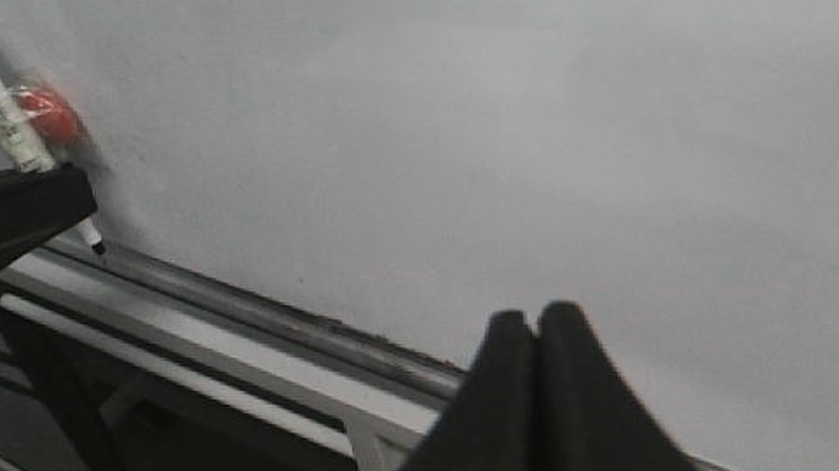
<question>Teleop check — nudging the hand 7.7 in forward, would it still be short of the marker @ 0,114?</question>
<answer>Yes.</answer>
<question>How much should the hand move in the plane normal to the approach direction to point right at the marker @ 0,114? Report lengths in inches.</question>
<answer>The gripper should go 9.0 in to the left and 1.9 in down.</answer>
